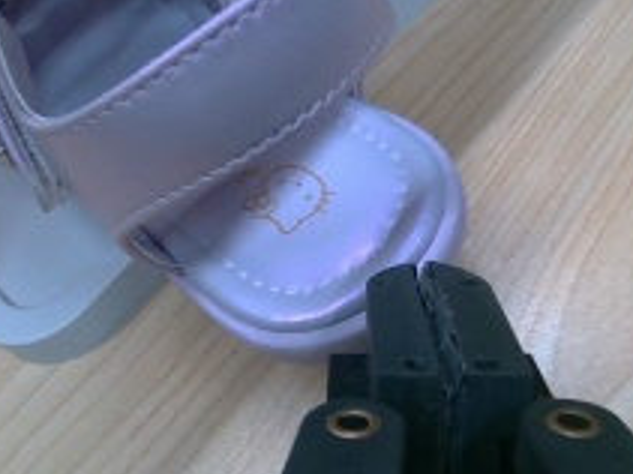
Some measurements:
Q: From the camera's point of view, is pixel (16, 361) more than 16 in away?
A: no
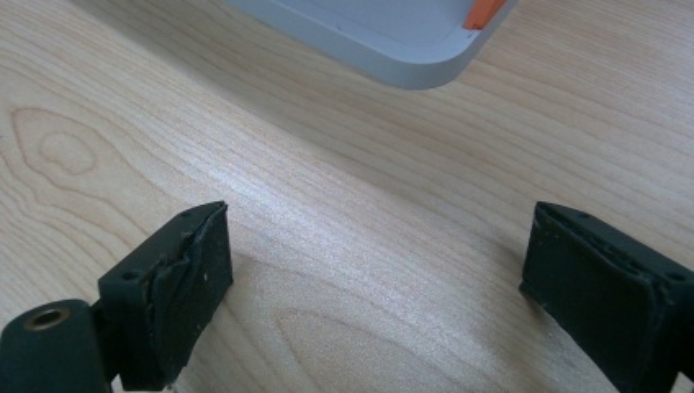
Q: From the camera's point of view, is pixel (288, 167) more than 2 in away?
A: yes
